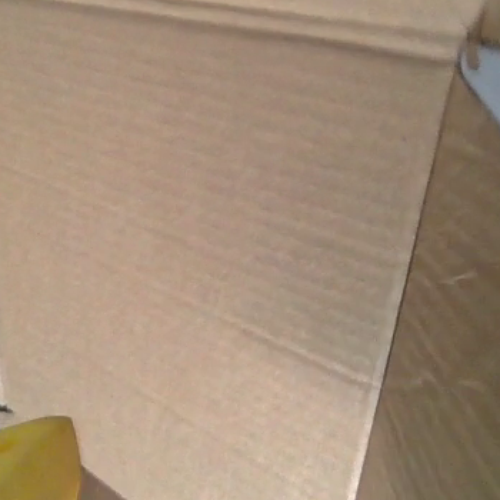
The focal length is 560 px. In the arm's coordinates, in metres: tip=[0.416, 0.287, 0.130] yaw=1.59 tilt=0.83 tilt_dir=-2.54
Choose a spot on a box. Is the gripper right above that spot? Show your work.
Box: pixel (212, 213)
Going straight down, the gripper lands at: (339, 426)
Gap right in the image ≈ -0.021 m
Gap up in the image ≈ 0.045 m
Image right, in the arm's axes = (cos(yaw), sin(yaw)) = (cos(1.59), sin(1.59)) = (-0.019, 1.000)
Image up, in the arm's axes = (-sin(yaw), cos(yaw)) = (-1.000, -0.019)
Move = gap right · image right + gap up · image up = -0.021 · (-0.019, 1.000) + 0.045 · (-1.000, -0.019) = (-0.045, -0.022) m
New position = tip + move = (0.416, 0.287) + (-0.045, -0.022) = (0.371, 0.265) m
Length of the move = √((-0.045)² + (-0.022)²) = 0.050 m
Lined up (within 0.02 m)? 0.050 ≥ 0.02, so no
